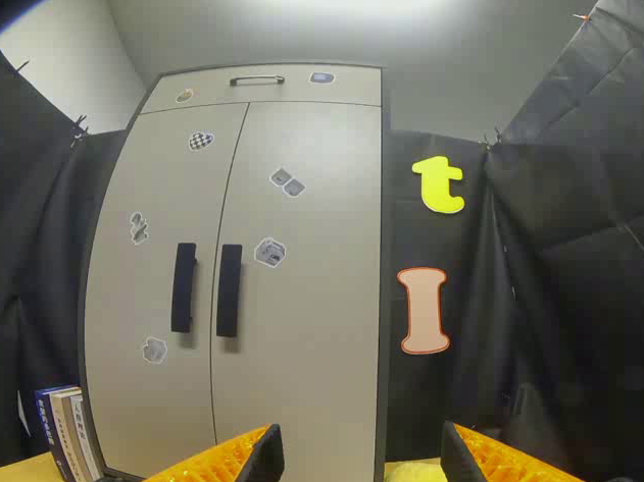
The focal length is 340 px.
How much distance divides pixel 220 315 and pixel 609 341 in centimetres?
78.1

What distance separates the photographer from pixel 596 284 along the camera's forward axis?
21.40 inches

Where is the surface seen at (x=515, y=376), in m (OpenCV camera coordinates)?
(0.655, 0.506, 0.878)

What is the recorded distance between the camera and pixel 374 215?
0.514 metres

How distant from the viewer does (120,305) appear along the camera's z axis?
0.472 meters

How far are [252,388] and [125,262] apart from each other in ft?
1.060

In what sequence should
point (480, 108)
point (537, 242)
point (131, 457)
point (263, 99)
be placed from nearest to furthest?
point (131, 457), point (263, 99), point (537, 242), point (480, 108)

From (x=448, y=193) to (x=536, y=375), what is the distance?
81.8 centimetres

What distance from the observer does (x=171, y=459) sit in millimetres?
404

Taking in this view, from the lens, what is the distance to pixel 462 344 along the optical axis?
39.72 inches

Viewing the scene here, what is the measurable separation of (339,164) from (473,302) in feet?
2.641

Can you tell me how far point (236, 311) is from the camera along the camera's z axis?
43.9 centimetres

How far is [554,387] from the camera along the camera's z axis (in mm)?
668

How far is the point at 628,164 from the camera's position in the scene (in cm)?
43.2

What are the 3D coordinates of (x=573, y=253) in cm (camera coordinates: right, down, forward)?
(61.4, 0.8, 64.0)

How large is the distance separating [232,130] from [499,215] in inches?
38.26

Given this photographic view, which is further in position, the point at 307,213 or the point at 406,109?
the point at 406,109

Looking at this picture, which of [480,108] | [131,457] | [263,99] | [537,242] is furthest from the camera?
[480,108]

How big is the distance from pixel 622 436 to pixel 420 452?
727mm

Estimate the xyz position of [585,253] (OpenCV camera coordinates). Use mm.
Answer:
(609, 4, 588)

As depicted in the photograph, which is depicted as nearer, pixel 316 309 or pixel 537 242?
pixel 316 309

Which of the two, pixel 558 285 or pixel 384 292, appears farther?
pixel 558 285

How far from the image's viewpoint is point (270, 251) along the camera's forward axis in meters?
0.496
